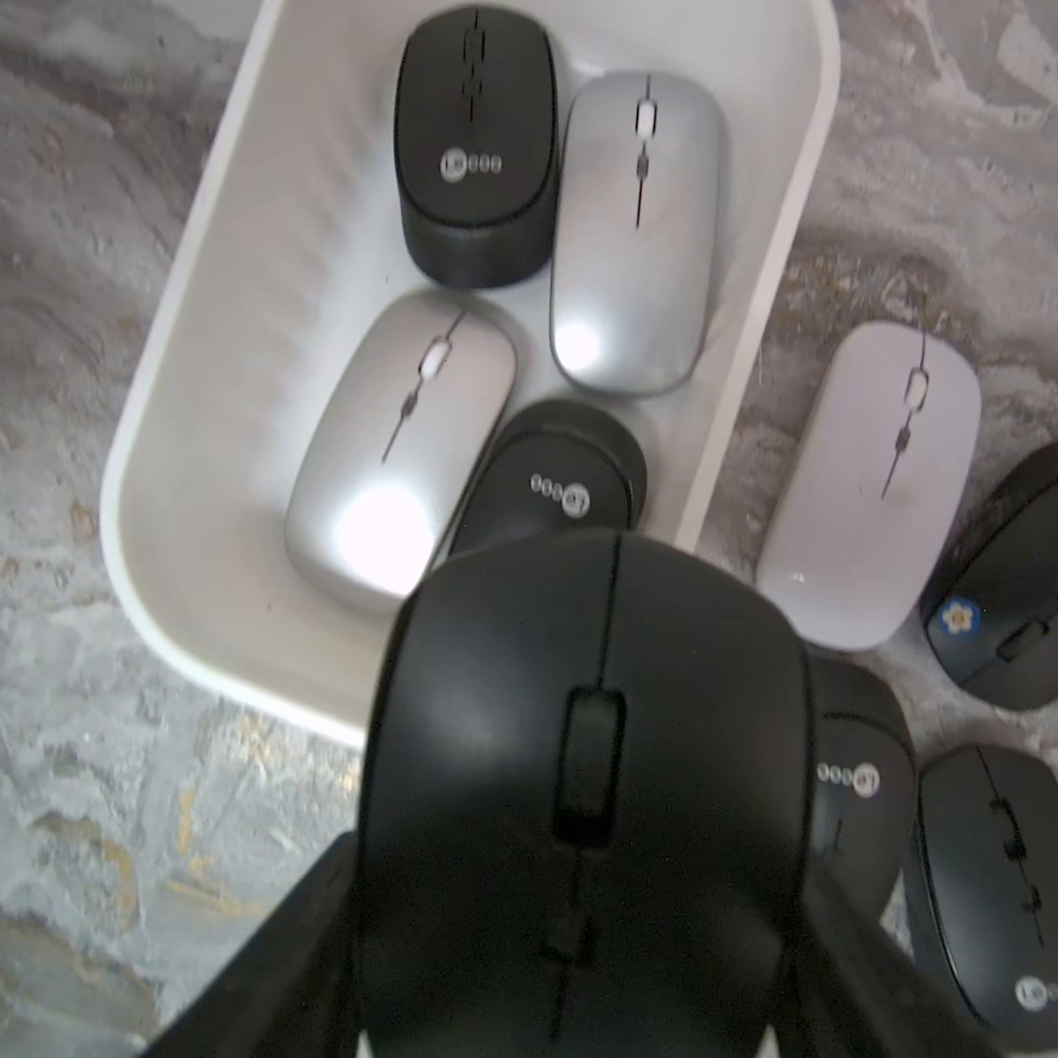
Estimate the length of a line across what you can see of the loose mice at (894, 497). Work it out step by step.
Physical size ≈ 5.8 cm
Edges: (796, 461), (954, 519)
Size in the image = sqrt((954 - 796)^2 + (519 - 461)^2) = 168 px
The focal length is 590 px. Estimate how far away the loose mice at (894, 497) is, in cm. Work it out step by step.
Distance = focal length * physical size / size in the image = 590 * 5.8 / 168 = 20.4 cm
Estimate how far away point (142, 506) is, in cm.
17.0
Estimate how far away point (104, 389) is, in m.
0.233
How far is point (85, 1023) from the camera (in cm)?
22.6
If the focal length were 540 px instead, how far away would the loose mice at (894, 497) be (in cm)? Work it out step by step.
Distance = focal length * physical size / size in the image = 540 * 5.8 / 168 = 18.6 cm
